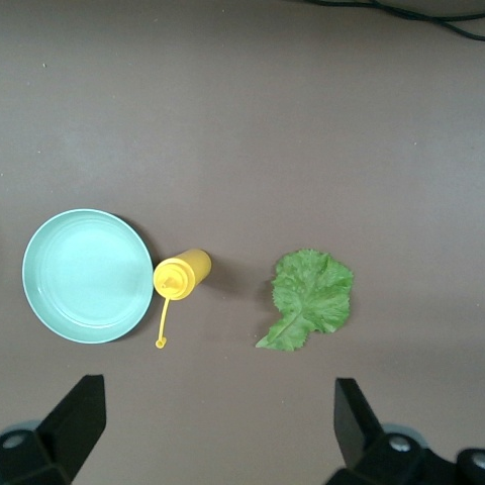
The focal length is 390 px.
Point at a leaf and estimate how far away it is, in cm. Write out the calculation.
Location: (312, 283)
Edges: (298, 347), (322, 252)
Size in the image = √((322 - 298)² + (347 - 252)²) = 98 px
Actual size ≈ 14.2 cm
Distance from the camera = focal length × actual size / size in the image = 390 × 14.2 / 98 = 56.5 cm
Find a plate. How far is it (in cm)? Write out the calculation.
Location: (88, 265)
Edges: (87, 209), (87, 343)
Size in the image = 343 - 209 = 134 px
Actual size ≈ 19.6 cm
Distance from the camera = focal length × actual size / size in the image = 390 × 19.6 / 134 = 57.0 cm
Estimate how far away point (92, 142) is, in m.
0.573
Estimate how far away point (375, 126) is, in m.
0.540
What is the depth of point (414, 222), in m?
0.547
